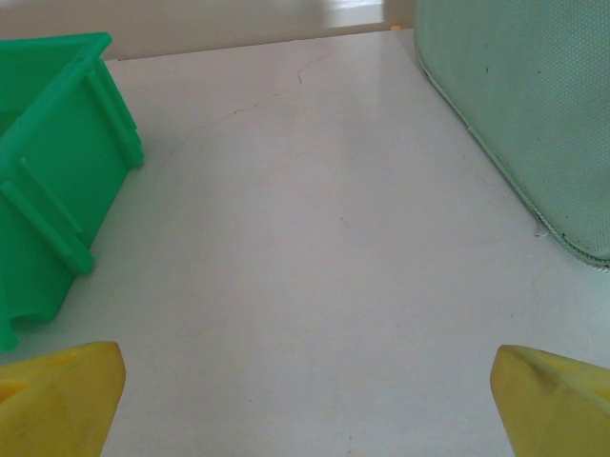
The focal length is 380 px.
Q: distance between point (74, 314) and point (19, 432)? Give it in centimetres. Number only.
14.8
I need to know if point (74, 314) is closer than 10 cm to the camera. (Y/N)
N.
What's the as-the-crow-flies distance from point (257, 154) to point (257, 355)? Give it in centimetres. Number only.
14.4
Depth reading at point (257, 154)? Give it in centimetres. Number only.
26.2
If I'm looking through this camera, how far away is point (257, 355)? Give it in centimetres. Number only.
16.9
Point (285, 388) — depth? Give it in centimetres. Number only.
15.8
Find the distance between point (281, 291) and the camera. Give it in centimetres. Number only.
18.9
